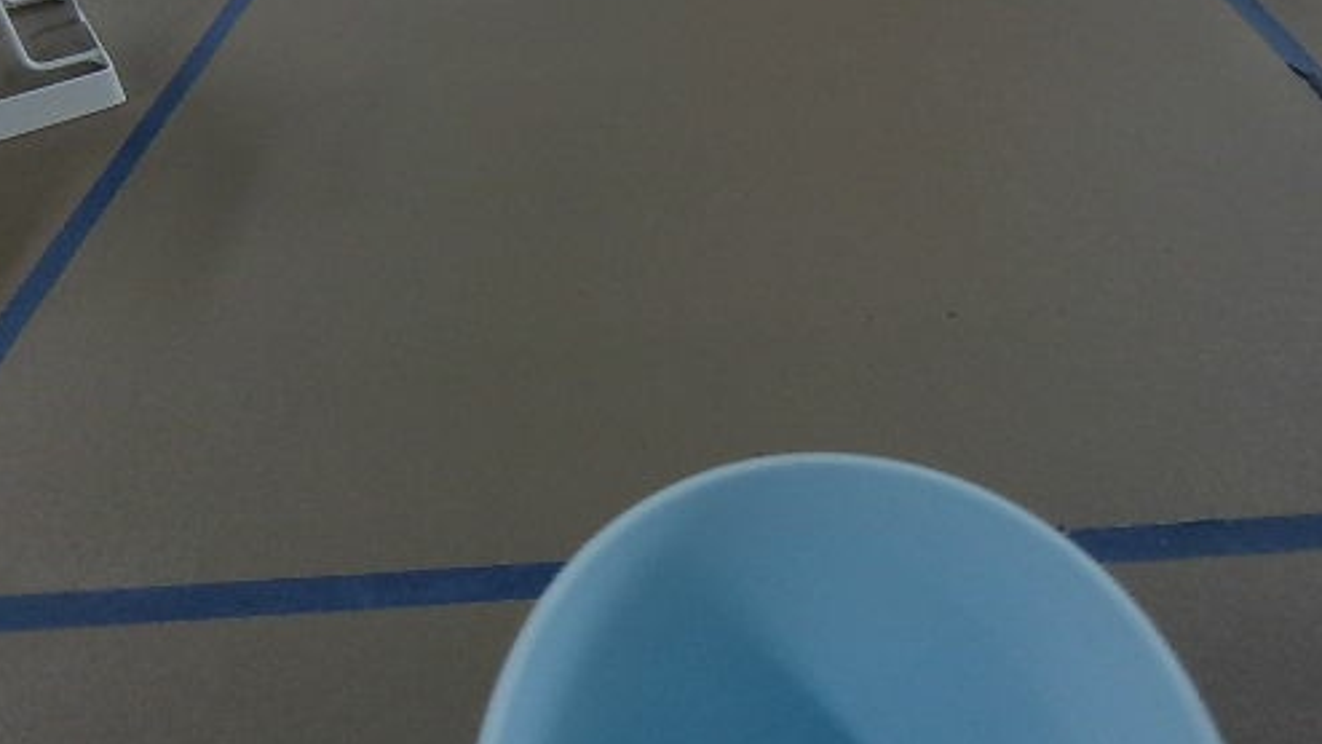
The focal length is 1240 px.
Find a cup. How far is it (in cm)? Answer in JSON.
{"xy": [865, 729], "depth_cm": 14.5}
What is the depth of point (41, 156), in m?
0.392
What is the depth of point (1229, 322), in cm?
29.6
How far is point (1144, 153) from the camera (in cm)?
35.5
